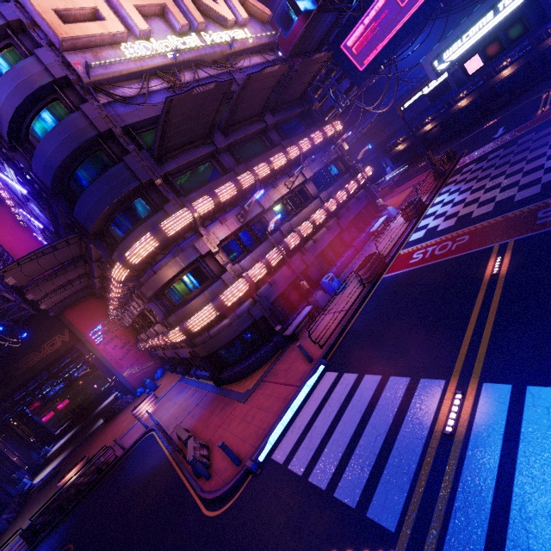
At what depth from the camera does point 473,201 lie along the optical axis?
627 inches

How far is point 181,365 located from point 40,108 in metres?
21.0

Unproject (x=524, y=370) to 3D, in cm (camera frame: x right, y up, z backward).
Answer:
(572, -218, -632)

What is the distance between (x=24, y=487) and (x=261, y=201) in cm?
3899

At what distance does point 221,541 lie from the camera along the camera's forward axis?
25.9 ft

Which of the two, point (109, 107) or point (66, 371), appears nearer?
point (109, 107)

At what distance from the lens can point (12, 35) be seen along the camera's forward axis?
1295 centimetres

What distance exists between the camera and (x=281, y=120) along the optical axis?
2114 centimetres

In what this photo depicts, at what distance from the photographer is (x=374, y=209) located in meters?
24.7

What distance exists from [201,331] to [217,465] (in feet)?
22.5

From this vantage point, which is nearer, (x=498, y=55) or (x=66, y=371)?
(x=498, y=55)

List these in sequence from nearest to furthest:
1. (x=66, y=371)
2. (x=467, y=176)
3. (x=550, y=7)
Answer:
1. (x=550, y=7)
2. (x=467, y=176)
3. (x=66, y=371)

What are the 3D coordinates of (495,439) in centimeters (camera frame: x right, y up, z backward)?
(446, -333, -559)

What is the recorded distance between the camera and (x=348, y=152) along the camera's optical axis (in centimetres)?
5419

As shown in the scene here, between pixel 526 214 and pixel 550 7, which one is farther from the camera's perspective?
pixel 526 214

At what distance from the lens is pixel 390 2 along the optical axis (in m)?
20.0

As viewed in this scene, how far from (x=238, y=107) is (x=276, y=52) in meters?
9.35

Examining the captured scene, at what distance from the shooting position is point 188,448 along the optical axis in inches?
449

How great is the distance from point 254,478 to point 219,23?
25.3 metres

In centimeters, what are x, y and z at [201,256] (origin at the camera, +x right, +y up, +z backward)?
(-408, 103, -1527)

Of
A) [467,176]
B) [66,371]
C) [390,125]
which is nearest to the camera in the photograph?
[467,176]

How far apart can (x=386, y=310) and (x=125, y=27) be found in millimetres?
19822

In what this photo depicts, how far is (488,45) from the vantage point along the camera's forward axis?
347 inches
